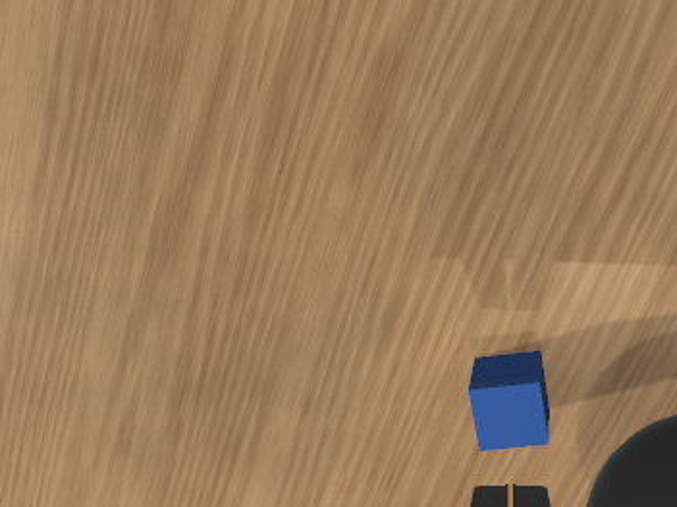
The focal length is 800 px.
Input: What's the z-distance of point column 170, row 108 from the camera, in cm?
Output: Somewhere near 22.6 cm.
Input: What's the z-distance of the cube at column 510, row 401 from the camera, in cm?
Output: Somewhere near 20.9 cm.
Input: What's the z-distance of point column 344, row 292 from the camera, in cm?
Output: Somewhere near 23.1 cm.
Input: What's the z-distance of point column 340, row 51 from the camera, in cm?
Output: Somewhere near 21.0 cm.
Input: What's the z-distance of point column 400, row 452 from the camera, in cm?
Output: Somewhere near 24.5 cm.
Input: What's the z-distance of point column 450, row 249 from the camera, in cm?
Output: Somewhere near 21.9 cm.
